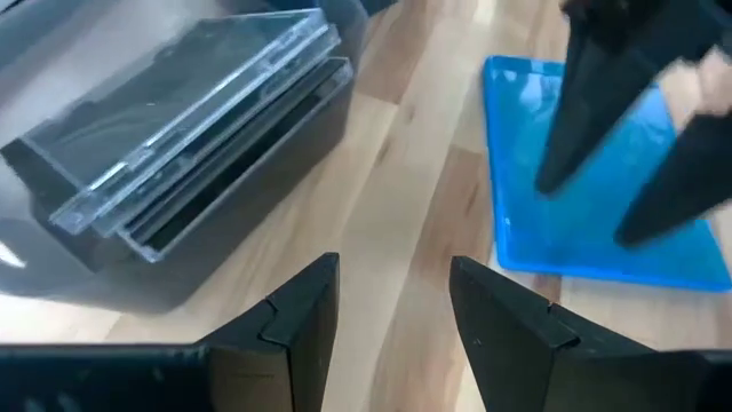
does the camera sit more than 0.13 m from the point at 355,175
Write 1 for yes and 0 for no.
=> 1
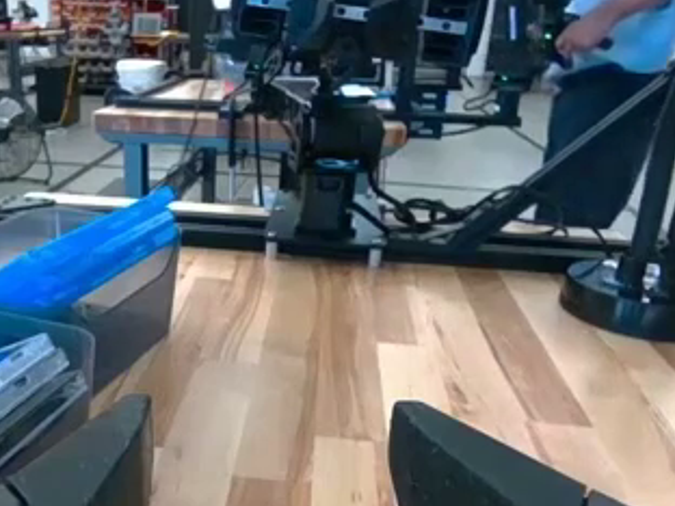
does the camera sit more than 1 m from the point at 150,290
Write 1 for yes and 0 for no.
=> 0
